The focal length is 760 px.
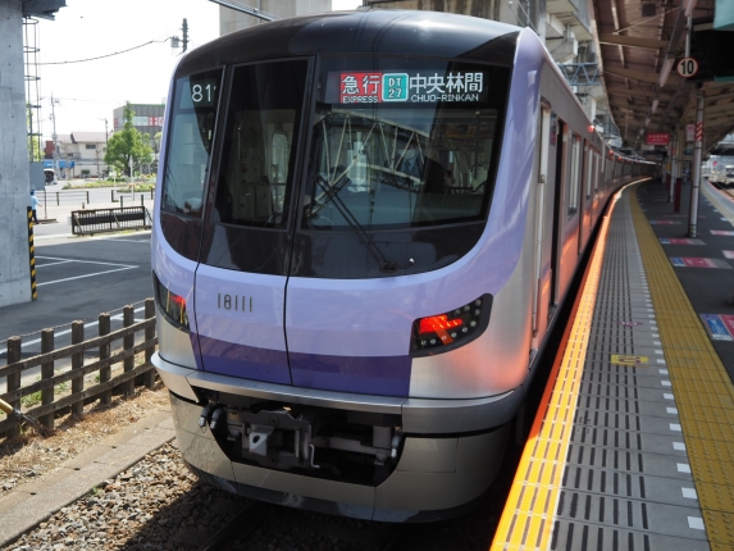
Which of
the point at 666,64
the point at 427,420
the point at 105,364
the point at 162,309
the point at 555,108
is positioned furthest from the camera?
the point at 666,64

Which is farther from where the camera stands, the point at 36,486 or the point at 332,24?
the point at 36,486

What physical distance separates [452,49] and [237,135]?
1.36m

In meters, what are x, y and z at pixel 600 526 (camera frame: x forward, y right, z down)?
(3.70, 1.11, 1.20)

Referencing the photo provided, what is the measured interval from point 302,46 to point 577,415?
299 centimetres

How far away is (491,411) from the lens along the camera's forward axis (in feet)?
13.6

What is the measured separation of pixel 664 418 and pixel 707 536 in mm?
1671

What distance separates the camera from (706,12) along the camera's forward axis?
11.0 meters

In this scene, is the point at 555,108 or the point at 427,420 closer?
the point at 427,420

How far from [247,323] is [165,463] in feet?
7.19

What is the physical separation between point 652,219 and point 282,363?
21619 millimetres

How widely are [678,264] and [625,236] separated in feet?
14.3

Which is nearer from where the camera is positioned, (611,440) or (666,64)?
(611,440)

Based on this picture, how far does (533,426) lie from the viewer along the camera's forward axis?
4.93 metres

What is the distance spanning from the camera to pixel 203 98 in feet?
15.6

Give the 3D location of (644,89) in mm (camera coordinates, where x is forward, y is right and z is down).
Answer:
(24365, 8753, -5877)

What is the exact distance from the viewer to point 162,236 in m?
4.83

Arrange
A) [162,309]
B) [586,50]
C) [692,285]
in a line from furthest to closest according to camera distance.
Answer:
[586,50], [692,285], [162,309]

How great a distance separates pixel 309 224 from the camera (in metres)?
4.27

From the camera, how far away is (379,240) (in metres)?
4.14

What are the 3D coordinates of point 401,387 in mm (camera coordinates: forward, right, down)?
(4054, 182, 593)

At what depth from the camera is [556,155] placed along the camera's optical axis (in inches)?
242

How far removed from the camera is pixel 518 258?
4.18 metres
